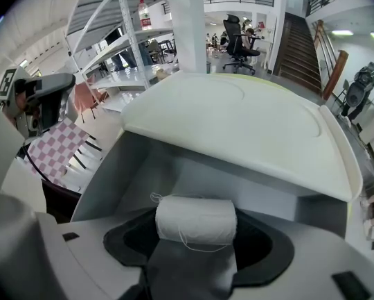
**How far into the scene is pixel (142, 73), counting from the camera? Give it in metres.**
0.754 metres

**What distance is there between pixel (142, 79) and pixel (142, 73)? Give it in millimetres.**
61 millimetres

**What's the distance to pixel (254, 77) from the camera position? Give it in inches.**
12.9 inches

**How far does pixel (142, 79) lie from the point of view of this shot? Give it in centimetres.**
80.6 centimetres

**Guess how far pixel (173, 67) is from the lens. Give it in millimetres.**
1000 millimetres

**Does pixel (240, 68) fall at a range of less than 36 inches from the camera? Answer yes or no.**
No

